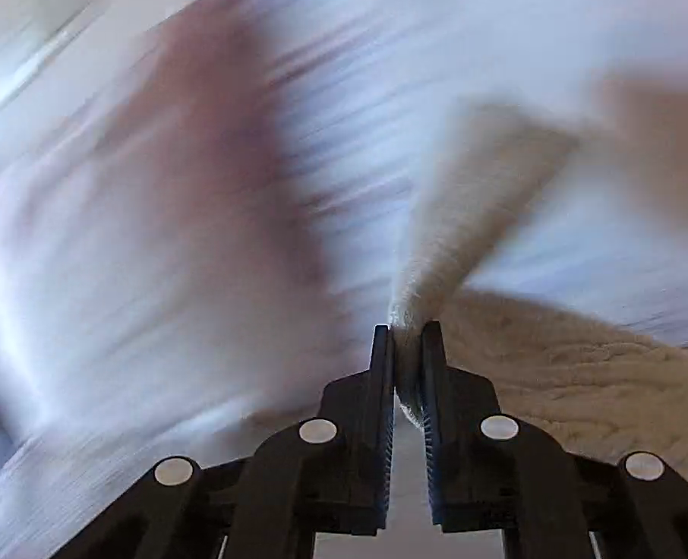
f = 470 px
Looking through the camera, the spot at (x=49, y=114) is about 31 cm away.
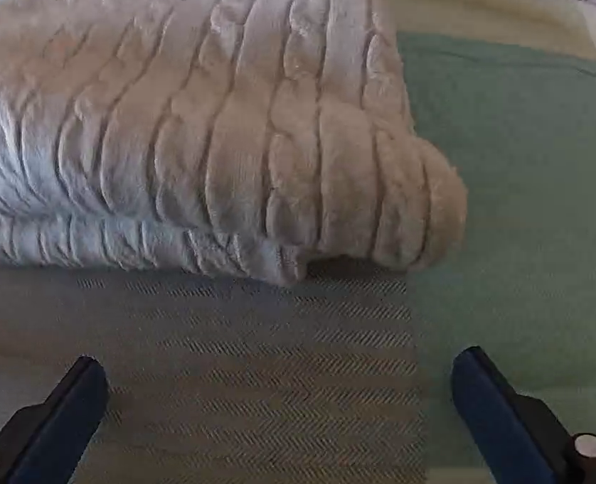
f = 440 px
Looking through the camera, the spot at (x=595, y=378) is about 10 cm away.
